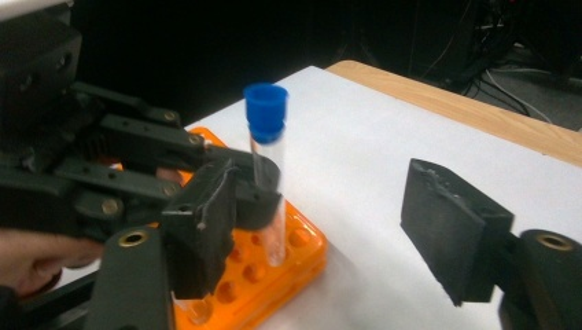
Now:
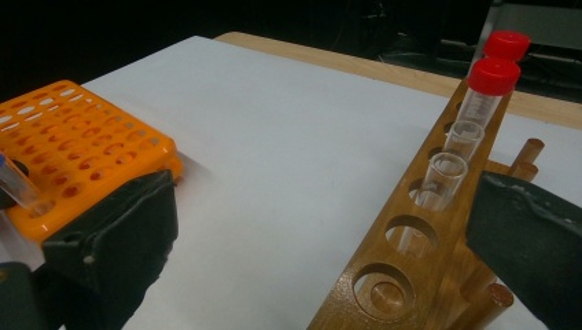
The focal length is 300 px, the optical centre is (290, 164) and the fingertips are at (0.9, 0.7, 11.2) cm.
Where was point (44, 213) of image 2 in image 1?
[205, 321]
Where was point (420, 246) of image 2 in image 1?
out of view
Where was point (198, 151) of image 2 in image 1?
[337, 235]
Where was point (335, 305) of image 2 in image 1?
out of view
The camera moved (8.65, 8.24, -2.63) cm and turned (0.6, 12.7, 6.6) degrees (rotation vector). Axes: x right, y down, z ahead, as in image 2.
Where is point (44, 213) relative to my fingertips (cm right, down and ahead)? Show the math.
Same point in image 1: (205, 321)
Lens distortion: small
Without the rotation = (205, 321) rotated by (-0.6, -12.7, -6.6) degrees = (148, 353)
Disparity in y = 353 − 213 = 140 px
Pixels from centre = 353 − 164 = 189 px
Depth = (focal length × move down − pixels from centre × move ahead) ÷ disparity = (300 × 8.24 − 189 × (-2.63)) ÷ 140 = (2472 − (-497.07)) ÷ 140 = 2969.07 ÷ 140 = 21.2 cm
Right of the camera ≈ -17.6 cm
Down from the camera ≈ 3.5 cm
Offset = (right, down, depth) − fingertips = (-17.6, 3.5, 21.2) − (0.9, 0.7, 11.2) = (-18.5, 2.8, 10.0) cm
Between the fingers? no
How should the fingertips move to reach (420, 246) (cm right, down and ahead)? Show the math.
Same point in image 1: out of view, so can't triangulate
Estimated depth ≈ 14.0 cm
Right of the camera = (x − centre x) × depth ÷ focal length = (420 − 290) × 14.0 ÷ 300 = 6.1 cm
Down from the camera = (y − centre y) × depth ÷ focal length = (246 − 164) × 14.0 ÷ 300 = 3.8 cm
Offset = (right, down, depth) − fingertips = (6.1, 3.8, 14.0) − (0.9, 0.7, 11.2) = (5.2, 3.1, 2.8) cm
Between the fingers? no
